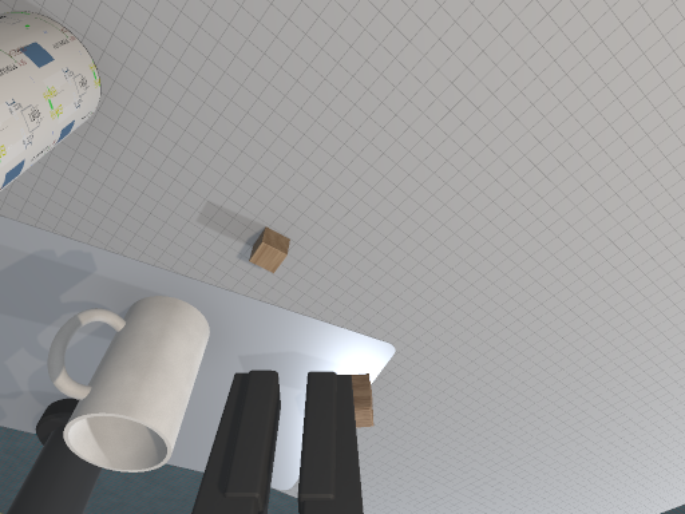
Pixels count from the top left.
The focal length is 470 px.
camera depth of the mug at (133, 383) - 31.9 centimetres
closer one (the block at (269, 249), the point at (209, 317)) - The block at (269, 249)
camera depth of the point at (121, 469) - 33.8 centimetres
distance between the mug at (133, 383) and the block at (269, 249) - 12.9 centimetres
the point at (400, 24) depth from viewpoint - 26.6 centimetres
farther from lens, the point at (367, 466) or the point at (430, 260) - The point at (367, 466)
